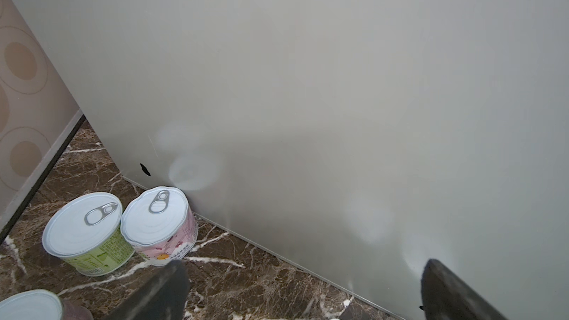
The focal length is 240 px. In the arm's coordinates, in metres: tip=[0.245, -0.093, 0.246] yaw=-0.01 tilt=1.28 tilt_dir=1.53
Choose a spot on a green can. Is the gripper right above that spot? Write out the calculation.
Green can: at (85, 232)
Where the gripper would land: below the image
Error right in the image ~ -0.228 m
Error up in the image ~ 0.098 m
Image right, in the arm's axes = (cos(yaw), sin(yaw)) = (cos(-0.01), sin(-0.01)) = (1.000, -0.010)
Image up, in the arm's axes = (-sin(yaw), cos(yaw)) = (0.010, 1.000)
Move = error right * image right + error up * image up = -0.228 * (1.000, -0.010) + 0.098 * (0.010, 1.000) = (-0.227, 0.100) m
Target = tip + move = (0.245, -0.093) + (-0.227, 0.100) = (0.018, 0.007) m
Distance to move = sqrt((-0.227)**2 + 0.100**2) = 0.248 m
Lined up (within 0.02 m)? 0.248 >= 0.02, so no
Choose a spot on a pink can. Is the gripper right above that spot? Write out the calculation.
Pink can: at (160, 225)
Where the gripper would land: below the image
Error right in the image ~ -0.150 m
Error up in the image ~ 0.111 m
Image right, in the arm's axes = (cos(yaw), sin(yaw)) = (cos(-0.01), sin(-0.01)) = (1.000, -0.010)
Image up, in the arm's axes = (-sin(yaw), cos(yaw)) = (0.010, 1.000)
Move = error right * image right + error up * image up = -0.150 * (1.000, -0.010) + 0.111 * (0.010, 1.000) = (-0.149, 0.113) m
Target = tip + move = (0.245, -0.093) + (-0.149, 0.113) = (0.096, 0.020) m
Distance to move = sqrt((-0.149)**2 + 0.113**2) = 0.187 m
Lined up (within 0.02 m)? 0.187 >= 0.02, so no
